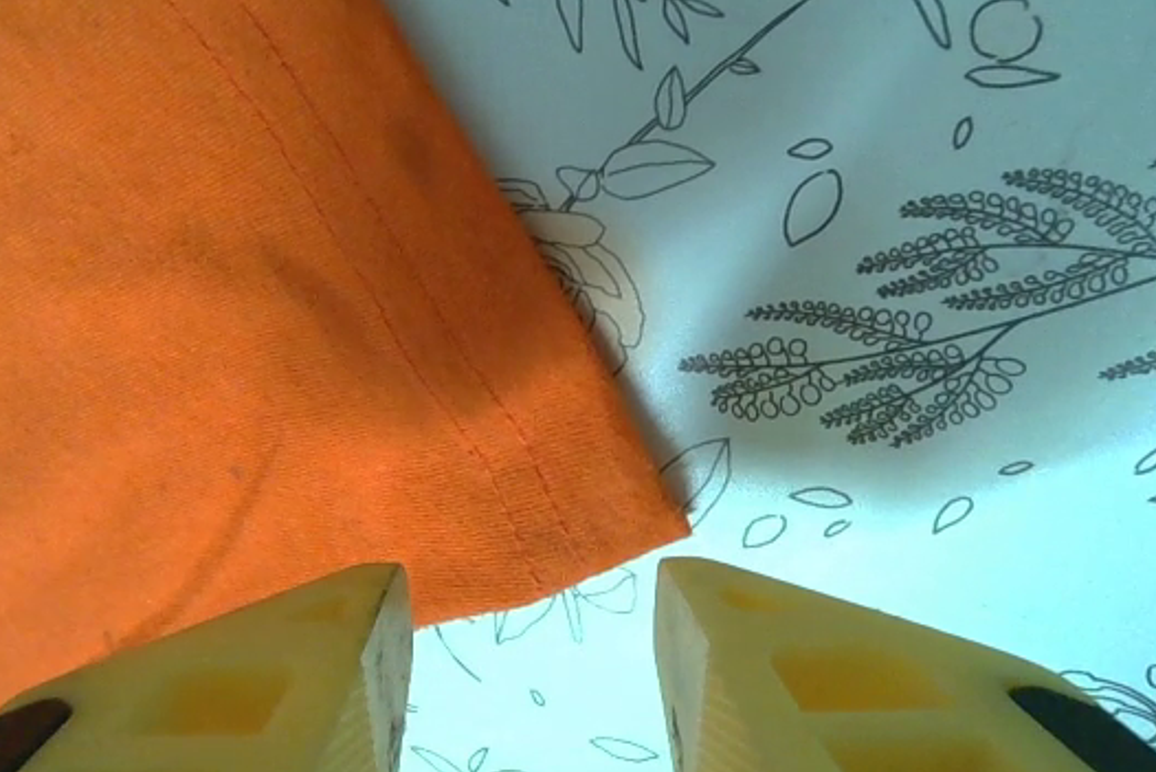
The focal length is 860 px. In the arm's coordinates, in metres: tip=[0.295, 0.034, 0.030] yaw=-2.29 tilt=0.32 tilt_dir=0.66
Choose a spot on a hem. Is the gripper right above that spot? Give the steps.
Hem: pixel (561, 495)
Spot straight below the gripper: (577, 496)
Error right in the image ≈ -0.002 m
Error up in the image ≈ -0.001 m
Image right, in the arm's axes = (cos(yaw), sin(yaw)) = (cos(-2.29), sin(-2.29)) = (-0.659, -0.752)
Image up, in the arm's axes = (-sin(yaw), cos(yaw)) = (0.752, -0.659)
Move = error right × image right + error up × image up = -0.002 × (-0.659, -0.752) + (-0.001) × (0.752, -0.659) = (0.001, 0.002) m
Goal = tip + move = (0.295, 0.034) + (0.001, 0.002) = (0.296, 0.036) m
Length of the move = √(0.001² + 0.002²) = 0.002 m
Lined up (within 0.02 m)? 0.002 < 0.02, so yes
